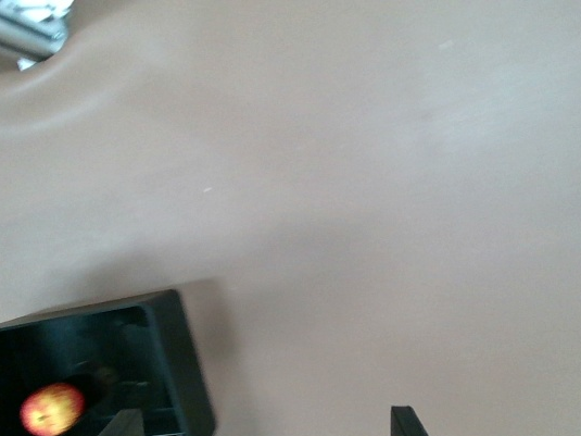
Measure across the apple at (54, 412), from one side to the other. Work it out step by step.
Real size ≈ 6.4 cm
Edge pixels: (42, 388), (64, 432)
Size in the image = √((64 - 42)² + (432 - 388)²) = 49 px
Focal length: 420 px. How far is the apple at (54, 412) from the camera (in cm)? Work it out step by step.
Distance from the camera = focal length · real size / size in the image = 420 · 6.4 / 49 = 54.9 cm
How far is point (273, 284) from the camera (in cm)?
56.0
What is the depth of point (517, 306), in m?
0.509
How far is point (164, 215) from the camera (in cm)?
56.6
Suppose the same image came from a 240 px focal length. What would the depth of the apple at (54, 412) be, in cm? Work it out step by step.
Distance from the camera = focal length · real size / size in the image = 240 · 6.4 / 49 = 31.3 cm
